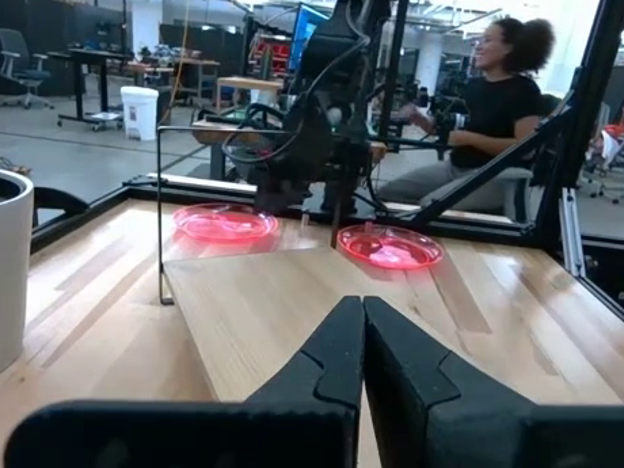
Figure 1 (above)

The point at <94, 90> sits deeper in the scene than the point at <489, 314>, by 485 centimetres.
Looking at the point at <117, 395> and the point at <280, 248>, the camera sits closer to the point at <117, 395>.
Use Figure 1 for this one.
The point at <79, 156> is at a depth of 394 centimetres.
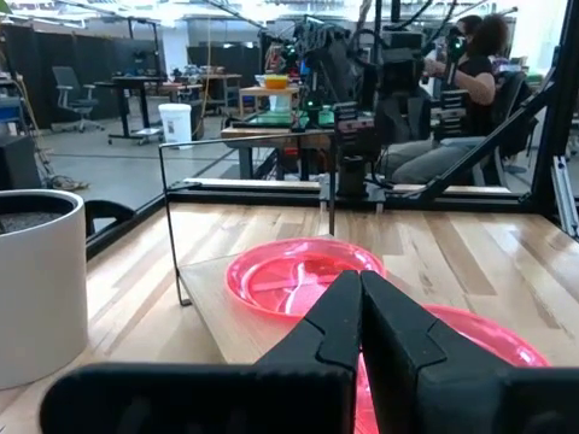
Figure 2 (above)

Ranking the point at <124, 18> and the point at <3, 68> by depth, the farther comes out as the point at <124, 18>.
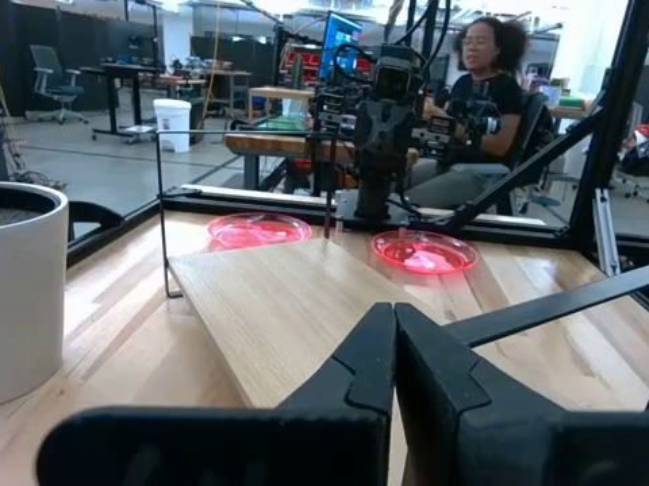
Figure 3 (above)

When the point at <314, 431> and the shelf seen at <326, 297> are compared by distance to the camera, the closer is the point at <314, 431>.
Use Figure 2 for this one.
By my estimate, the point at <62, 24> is 528 centimetres from the camera.
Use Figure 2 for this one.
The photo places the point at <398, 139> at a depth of 50 centimetres.
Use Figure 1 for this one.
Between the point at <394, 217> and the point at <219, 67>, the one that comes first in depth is the point at <394, 217>.
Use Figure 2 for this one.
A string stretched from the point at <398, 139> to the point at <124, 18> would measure 571 centimetres.
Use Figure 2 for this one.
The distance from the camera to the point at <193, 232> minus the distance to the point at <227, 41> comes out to -431 centimetres.
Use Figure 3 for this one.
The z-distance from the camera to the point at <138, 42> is 509 centimetres.
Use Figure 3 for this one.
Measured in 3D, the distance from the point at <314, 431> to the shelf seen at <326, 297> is 39 centimetres.
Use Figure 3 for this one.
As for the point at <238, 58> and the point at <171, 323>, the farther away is the point at <238, 58>.
